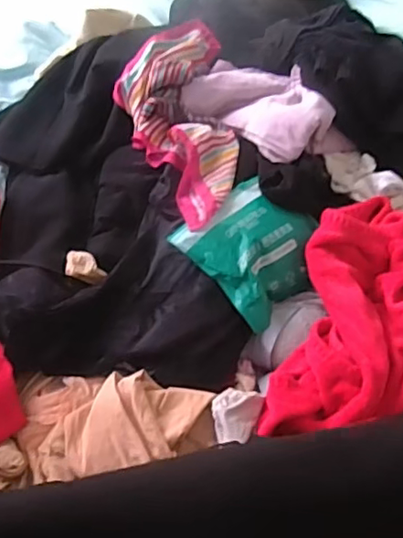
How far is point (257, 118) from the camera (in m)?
0.913
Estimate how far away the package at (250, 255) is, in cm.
83.8
